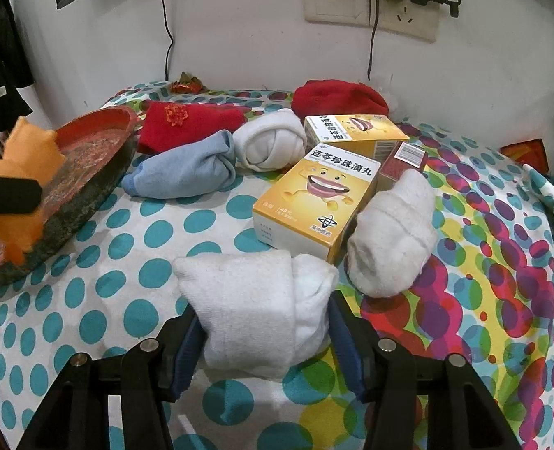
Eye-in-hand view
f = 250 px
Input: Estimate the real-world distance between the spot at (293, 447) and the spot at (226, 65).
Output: 17.9 in
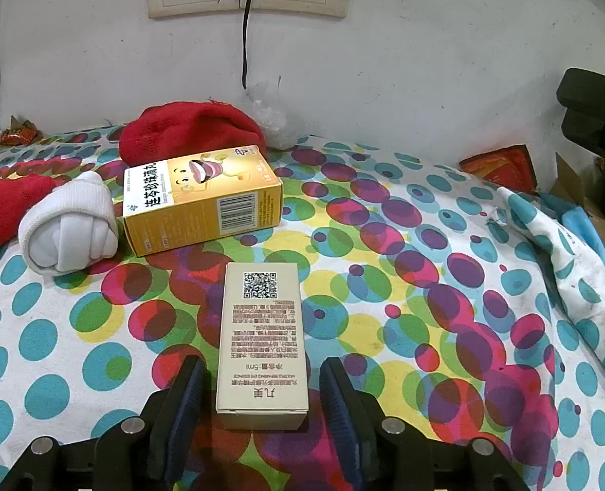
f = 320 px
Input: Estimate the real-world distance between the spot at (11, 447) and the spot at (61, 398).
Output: 1.5 in
